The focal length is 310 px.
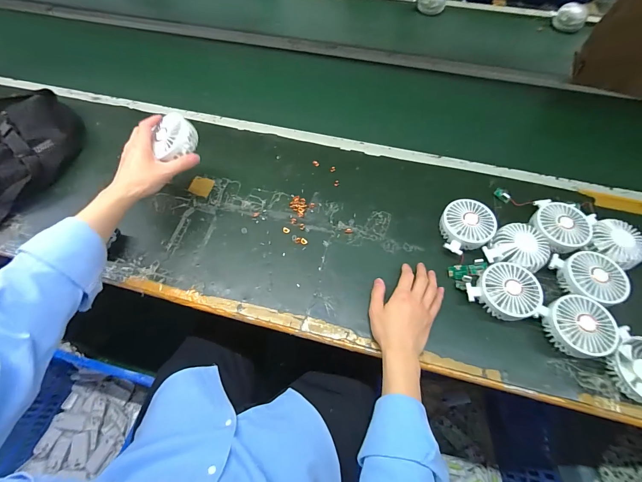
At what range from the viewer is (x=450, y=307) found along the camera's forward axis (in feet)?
1.654

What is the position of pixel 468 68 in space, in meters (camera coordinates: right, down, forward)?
(0.401, -0.468, 0.843)

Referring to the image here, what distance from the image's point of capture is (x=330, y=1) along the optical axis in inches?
40.83

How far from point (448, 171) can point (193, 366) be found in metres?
0.628

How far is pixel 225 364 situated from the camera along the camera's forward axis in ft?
1.975

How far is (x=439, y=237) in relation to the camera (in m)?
0.559

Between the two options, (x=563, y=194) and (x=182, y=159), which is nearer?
(x=182, y=159)

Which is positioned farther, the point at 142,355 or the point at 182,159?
the point at 142,355

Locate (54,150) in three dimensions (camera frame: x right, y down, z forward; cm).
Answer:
(-51.9, -17.5, 60.5)

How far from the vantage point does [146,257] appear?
548 mm

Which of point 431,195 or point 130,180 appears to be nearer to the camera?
point 130,180

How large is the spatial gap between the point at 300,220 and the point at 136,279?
0.986 ft

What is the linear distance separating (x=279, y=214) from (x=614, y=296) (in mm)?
548

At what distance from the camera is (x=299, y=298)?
51.4 centimetres

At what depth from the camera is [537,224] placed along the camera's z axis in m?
0.535

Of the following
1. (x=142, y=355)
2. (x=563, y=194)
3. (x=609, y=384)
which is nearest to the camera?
(x=609, y=384)

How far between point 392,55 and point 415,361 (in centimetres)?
83.0

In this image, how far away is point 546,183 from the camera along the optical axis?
0.625 metres

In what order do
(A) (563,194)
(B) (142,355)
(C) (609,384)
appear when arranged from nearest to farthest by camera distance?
(C) (609,384) < (A) (563,194) < (B) (142,355)

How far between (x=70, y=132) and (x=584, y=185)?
103.8 centimetres

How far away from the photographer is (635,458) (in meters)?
0.553

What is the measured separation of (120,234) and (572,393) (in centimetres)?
75.9

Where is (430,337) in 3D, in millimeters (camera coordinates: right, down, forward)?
(170, 150, 482)
